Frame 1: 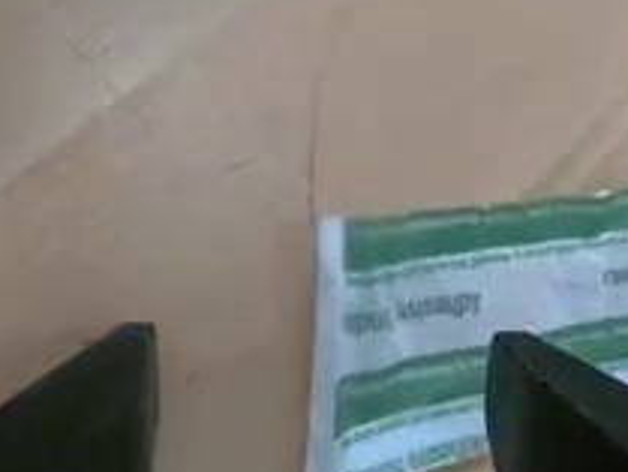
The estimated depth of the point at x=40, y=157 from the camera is 9.3 centimetres.
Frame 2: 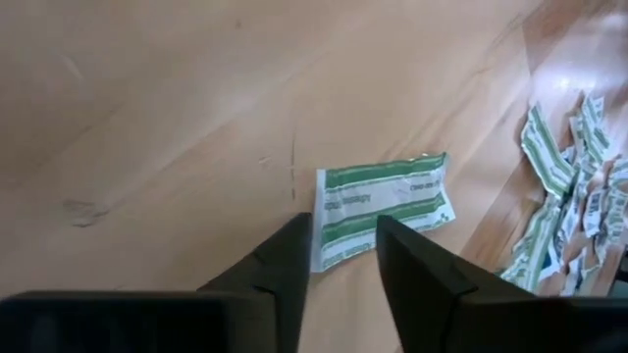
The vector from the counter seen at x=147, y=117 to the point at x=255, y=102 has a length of 2.1 centimetres.
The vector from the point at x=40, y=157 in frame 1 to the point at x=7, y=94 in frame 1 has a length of 0.7 centimetres.
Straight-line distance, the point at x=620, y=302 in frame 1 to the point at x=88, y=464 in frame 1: 9.5 centimetres.
